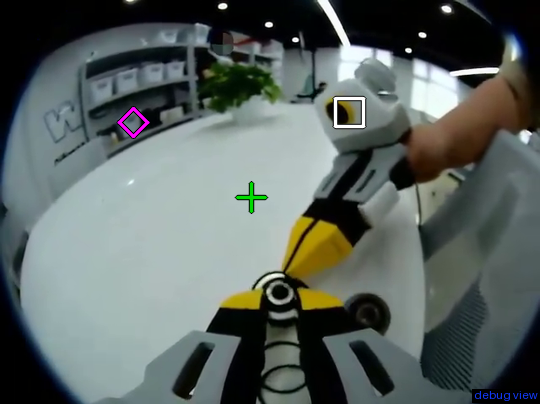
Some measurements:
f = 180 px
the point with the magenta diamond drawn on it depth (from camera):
1.436m.
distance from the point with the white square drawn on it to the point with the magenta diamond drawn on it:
2.355m.
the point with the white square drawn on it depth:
0.123m.
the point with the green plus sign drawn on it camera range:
0.261m.
